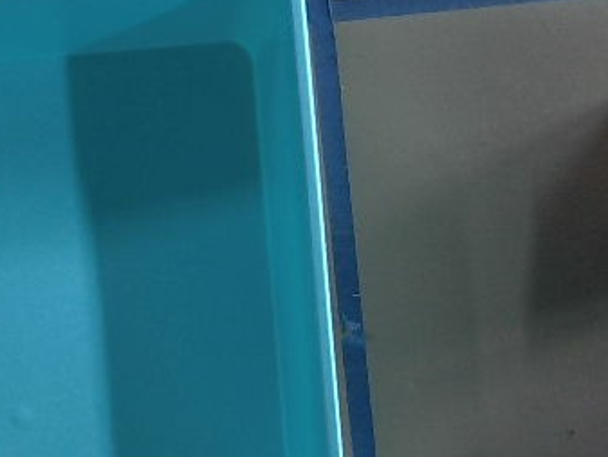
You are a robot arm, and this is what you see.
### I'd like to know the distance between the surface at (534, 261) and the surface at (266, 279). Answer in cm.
About 11.4 centimetres

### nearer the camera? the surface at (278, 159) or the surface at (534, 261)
The surface at (278, 159)

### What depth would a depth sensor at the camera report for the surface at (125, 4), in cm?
About 28.0 centimetres

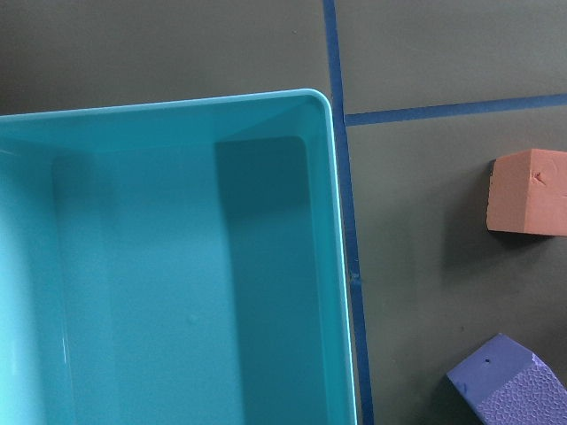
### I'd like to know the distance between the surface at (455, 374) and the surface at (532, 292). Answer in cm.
About 9.8 centimetres

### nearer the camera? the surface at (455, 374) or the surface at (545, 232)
The surface at (545, 232)

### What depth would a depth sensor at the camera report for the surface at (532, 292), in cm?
About 35.6 centimetres

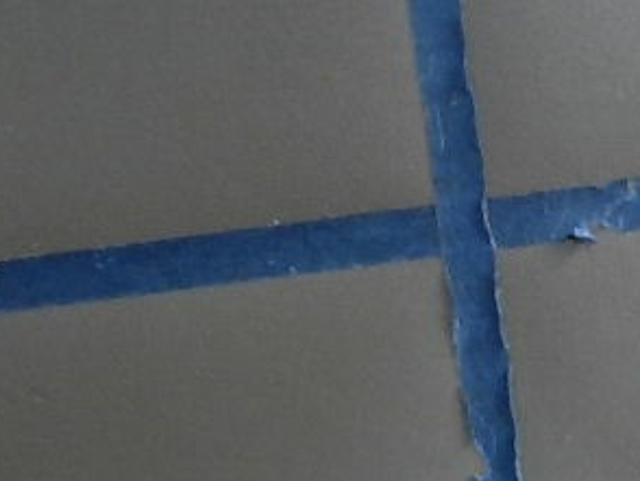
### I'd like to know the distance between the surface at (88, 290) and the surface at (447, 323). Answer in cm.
About 6.7 centimetres

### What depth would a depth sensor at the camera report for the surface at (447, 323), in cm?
About 18.7 centimetres

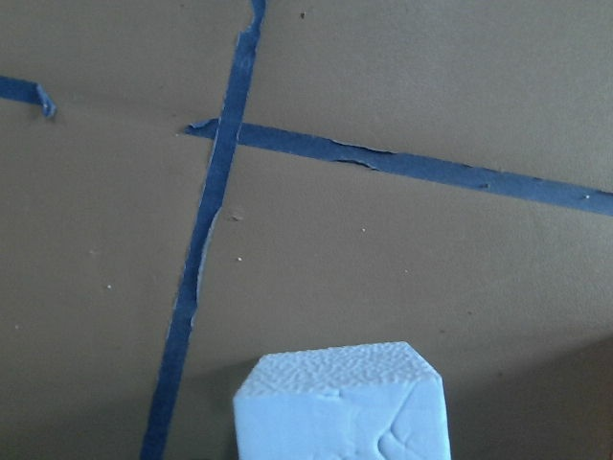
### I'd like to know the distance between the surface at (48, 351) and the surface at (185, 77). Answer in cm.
About 13.3 centimetres

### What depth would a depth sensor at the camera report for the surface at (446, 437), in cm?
About 12.4 centimetres

